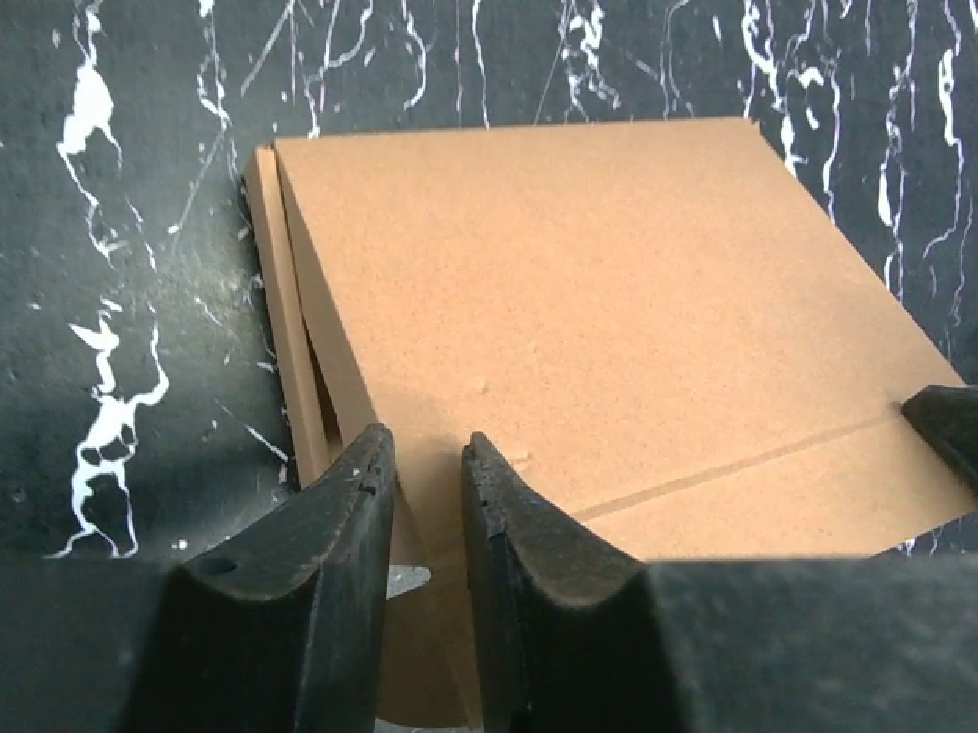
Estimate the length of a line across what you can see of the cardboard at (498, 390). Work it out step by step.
True size ≈ 20.0 cm
Endpoints: (298, 456), (869, 270)
Size in pixels = sqrt((869 - 298)^2 + (456 - 270)^2) = 601 px
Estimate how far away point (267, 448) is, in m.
0.23
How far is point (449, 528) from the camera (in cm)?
14.2
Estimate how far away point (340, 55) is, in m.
0.24
